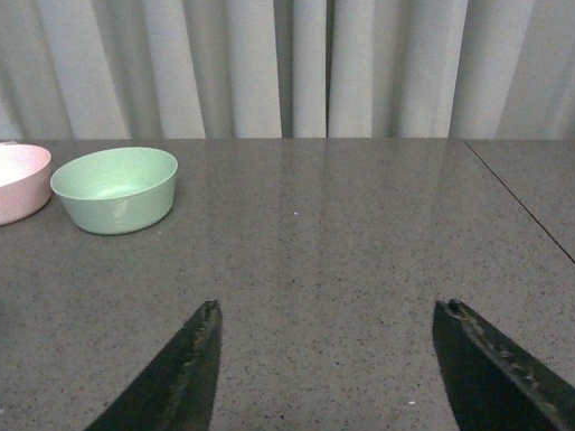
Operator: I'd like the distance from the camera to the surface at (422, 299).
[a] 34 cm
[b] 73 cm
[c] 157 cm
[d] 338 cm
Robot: [a]
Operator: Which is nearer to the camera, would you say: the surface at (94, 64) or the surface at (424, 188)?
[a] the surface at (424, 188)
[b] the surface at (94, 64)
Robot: [a]
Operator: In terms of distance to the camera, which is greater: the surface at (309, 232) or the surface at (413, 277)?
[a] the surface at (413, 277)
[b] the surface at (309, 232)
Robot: [b]
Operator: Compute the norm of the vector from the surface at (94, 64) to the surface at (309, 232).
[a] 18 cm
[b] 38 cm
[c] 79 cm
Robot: [b]
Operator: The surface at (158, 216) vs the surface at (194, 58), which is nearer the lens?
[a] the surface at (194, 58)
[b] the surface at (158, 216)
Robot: [b]
